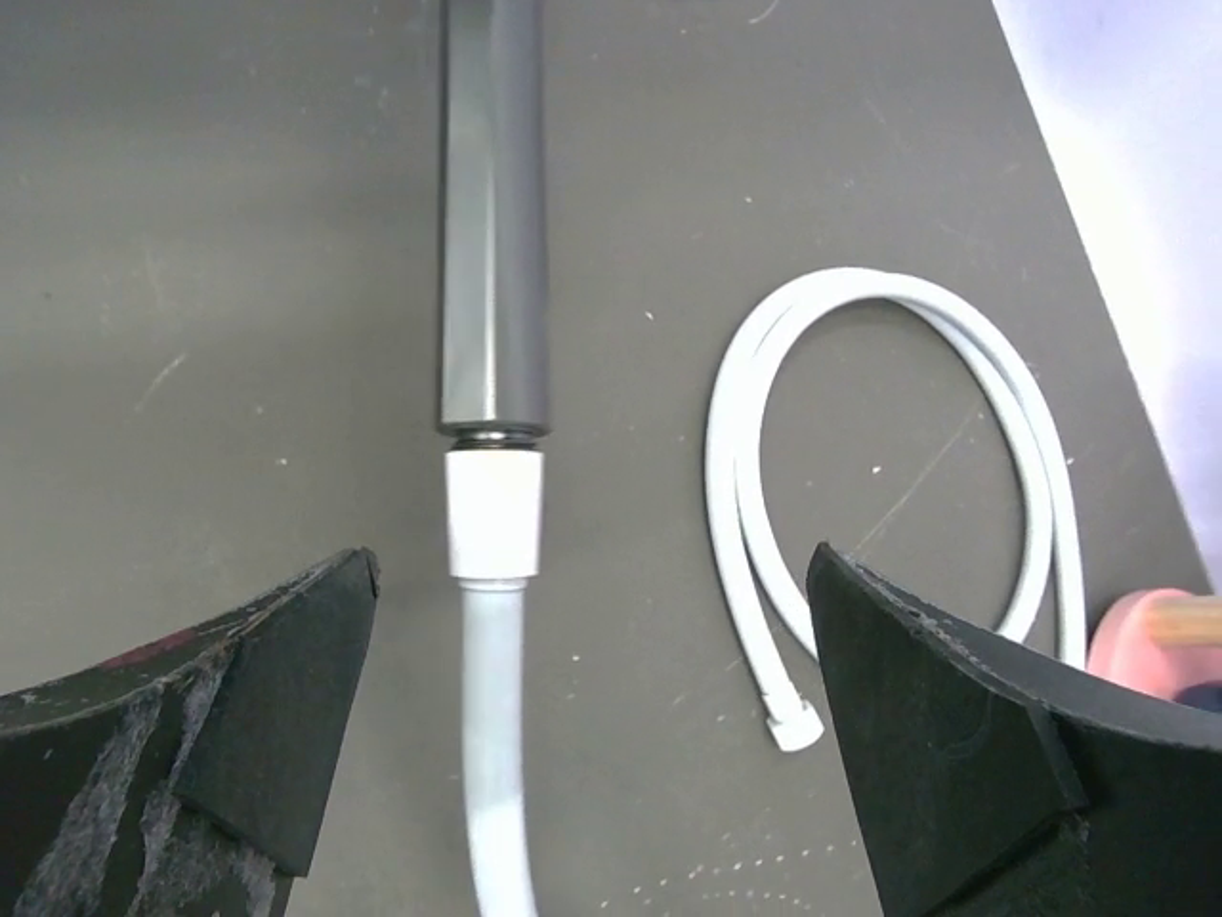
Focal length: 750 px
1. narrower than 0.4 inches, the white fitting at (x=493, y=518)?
No.
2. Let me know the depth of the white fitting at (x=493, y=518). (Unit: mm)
163 millimetres.
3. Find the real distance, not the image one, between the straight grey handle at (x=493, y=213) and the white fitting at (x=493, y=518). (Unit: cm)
6.8 centimetres.
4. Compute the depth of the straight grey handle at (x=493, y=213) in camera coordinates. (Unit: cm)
16.6 centimetres.
